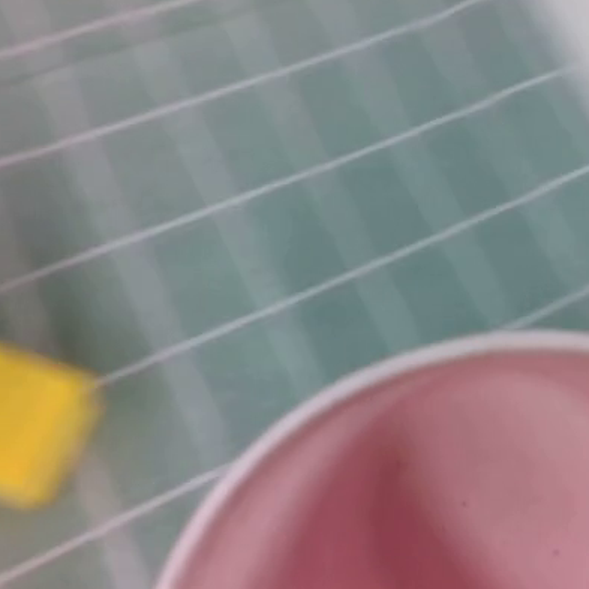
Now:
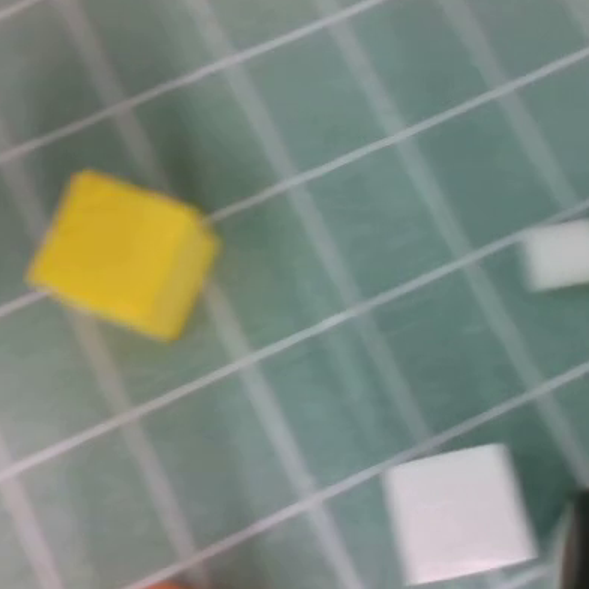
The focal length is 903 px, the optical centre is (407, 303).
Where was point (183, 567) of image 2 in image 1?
out of view
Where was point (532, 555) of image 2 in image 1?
out of view
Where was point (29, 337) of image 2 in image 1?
out of view
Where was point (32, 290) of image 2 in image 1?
out of view
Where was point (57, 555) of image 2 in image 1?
out of view
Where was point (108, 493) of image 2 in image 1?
out of view
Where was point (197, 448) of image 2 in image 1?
out of view
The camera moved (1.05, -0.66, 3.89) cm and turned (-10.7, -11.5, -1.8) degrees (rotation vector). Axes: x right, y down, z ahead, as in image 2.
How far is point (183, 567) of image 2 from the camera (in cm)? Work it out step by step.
In image 1: out of view, so can't triangulate
Depth ≈ 28.1 cm
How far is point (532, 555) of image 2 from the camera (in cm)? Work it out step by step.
In image 1: out of view, so can't triangulate
Depth ≈ 28.2 cm
